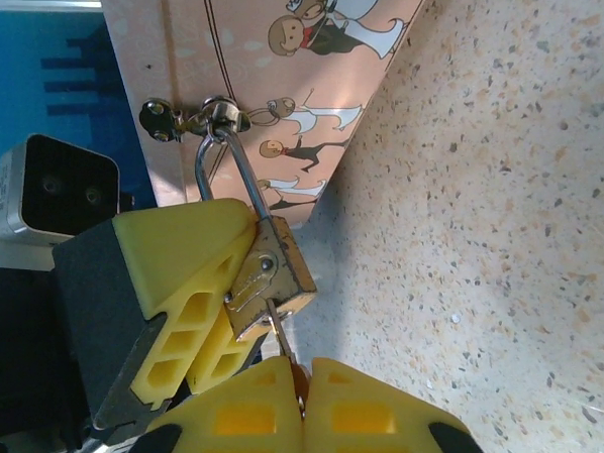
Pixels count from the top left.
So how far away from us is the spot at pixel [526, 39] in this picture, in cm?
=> 10.4
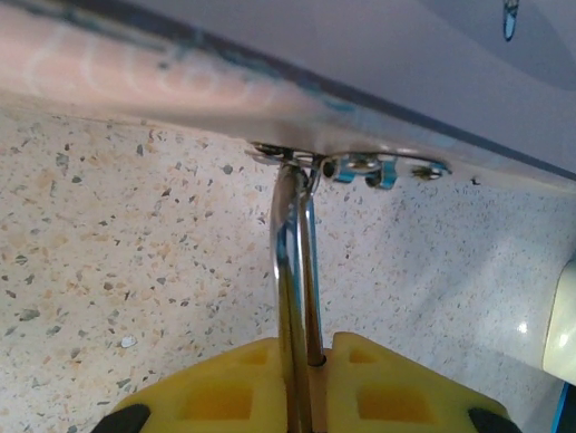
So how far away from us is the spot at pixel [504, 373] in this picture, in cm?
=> 36.7
